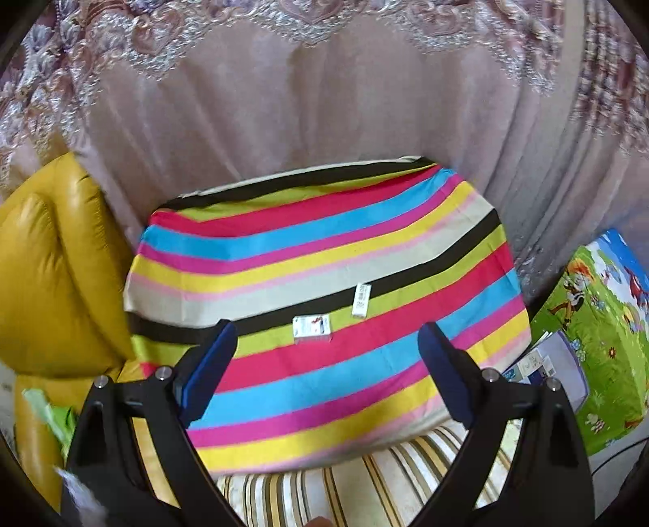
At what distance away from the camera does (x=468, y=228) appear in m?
0.568

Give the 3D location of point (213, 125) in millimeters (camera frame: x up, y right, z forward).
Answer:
(281, -224, 413)

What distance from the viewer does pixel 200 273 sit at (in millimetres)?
536

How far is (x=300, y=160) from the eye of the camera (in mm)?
553

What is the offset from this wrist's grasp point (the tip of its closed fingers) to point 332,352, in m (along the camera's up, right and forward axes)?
(-0.132, 0.017, 0.323)

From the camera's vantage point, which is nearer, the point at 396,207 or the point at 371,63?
the point at 371,63

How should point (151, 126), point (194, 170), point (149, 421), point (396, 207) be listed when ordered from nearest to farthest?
point (149, 421)
point (151, 126)
point (194, 170)
point (396, 207)

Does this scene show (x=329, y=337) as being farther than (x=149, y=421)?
Yes

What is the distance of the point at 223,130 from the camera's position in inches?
17.01

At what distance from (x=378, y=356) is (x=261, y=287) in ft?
0.964

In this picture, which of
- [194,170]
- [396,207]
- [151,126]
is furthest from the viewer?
[396,207]

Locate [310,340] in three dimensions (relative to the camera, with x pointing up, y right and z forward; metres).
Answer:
(-0.146, -0.027, 0.459)

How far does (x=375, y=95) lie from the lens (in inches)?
17.52

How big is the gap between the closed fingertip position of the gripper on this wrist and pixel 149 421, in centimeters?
9.7

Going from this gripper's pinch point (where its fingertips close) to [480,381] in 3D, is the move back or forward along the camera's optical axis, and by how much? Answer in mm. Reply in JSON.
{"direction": "back", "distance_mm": 61}

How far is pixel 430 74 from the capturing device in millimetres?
400

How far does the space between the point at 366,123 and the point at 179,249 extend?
527 millimetres

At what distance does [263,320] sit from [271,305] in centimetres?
3.9

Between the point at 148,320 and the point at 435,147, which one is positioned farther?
the point at 435,147

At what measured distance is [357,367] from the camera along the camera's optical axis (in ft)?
1.415

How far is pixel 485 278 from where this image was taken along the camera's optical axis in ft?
1.698

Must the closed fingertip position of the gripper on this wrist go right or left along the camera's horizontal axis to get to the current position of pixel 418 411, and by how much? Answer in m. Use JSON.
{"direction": "right", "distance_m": 0.170}

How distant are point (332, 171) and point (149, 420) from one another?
2.054ft

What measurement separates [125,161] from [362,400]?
0.646 m

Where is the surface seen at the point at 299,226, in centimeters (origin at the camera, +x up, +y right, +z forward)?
(10.2, -6.7, 66.3)

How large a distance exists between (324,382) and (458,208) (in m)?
0.551

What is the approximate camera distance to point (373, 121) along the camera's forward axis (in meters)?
0.502
